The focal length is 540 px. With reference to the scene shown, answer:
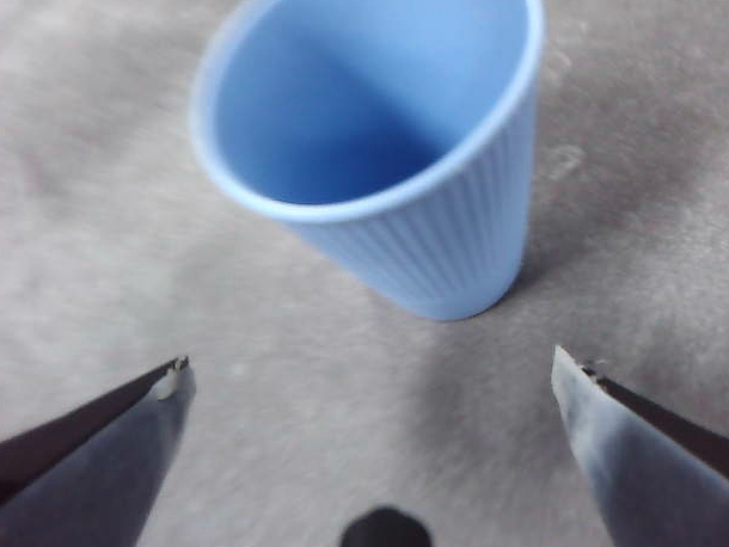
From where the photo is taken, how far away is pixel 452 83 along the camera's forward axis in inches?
6.68

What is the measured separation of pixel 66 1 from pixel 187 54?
157mm

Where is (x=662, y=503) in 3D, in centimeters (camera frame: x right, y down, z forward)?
(5.2, 4.0, 9.4)

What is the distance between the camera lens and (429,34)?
15.8 centimetres

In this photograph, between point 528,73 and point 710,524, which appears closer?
point 710,524

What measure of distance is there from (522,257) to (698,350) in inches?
2.50

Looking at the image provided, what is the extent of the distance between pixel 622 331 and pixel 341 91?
12.2 cm

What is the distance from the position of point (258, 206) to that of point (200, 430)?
13.9cm

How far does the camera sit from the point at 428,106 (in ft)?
0.605

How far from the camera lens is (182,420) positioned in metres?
0.124

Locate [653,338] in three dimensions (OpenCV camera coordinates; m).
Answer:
(0.094, 0.021, 0.175)

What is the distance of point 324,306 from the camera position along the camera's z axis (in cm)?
22.4

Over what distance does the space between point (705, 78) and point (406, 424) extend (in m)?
0.175

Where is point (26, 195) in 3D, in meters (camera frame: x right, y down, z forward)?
(-0.199, -0.046, 0.324)

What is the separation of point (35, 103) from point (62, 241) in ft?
0.421

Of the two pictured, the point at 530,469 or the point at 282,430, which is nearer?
the point at 530,469

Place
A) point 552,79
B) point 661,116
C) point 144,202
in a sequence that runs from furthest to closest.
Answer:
point 144,202 > point 552,79 > point 661,116

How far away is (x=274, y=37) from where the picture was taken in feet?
0.494

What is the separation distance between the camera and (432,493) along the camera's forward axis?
0.591ft

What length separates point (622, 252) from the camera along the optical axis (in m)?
0.190

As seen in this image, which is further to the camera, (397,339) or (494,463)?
(397,339)

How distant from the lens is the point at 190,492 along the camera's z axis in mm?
211

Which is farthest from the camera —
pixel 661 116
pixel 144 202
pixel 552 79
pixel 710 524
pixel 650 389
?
pixel 144 202
